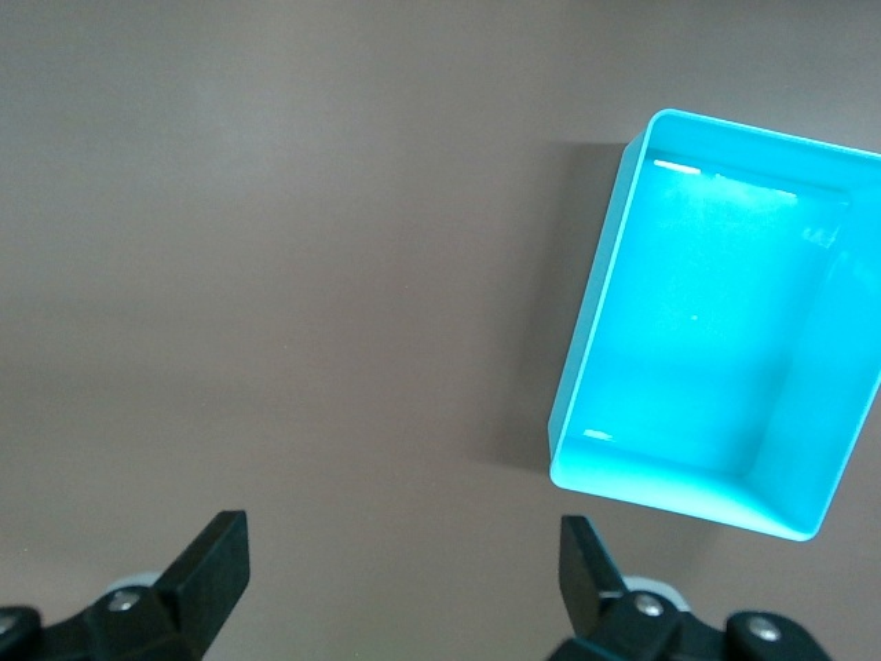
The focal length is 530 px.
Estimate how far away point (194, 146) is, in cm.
52.5
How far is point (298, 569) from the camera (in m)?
0.615
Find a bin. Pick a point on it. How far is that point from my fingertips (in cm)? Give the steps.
Where the fingertips would meet: pixel (408, 526), depth ≈ 16.4 cm
Bin: pixel (709, 391), depth ≈ 54.6 cm
Forward = object depth - fingertip depth = 54.6 - 16.4 = 38.2 cm
Right of the fingertips ≈ 28.5 cm
Down from the fingertips ≈ 0.1 cm
Total distance = sqrt(forward^2 + right^2 + down^2) = sqrt(38.2^2 + 28.5^2 + 0.1^2) = 47.7 cm
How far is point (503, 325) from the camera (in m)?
0.544
